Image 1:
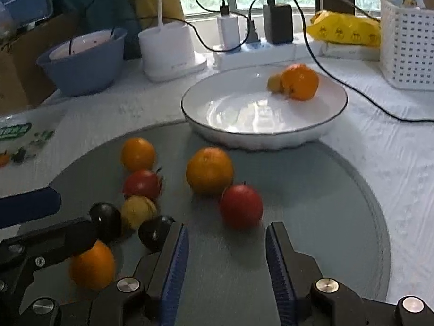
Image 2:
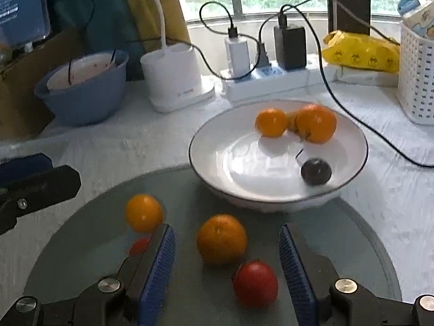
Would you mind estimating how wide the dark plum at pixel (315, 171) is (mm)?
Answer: 26 millimetres.
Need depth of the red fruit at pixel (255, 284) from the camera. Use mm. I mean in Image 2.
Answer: 174 millimetres.
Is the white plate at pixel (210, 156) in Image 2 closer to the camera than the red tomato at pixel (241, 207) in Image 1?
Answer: No.
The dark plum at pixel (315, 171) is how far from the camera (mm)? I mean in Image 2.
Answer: 242 millimetres.
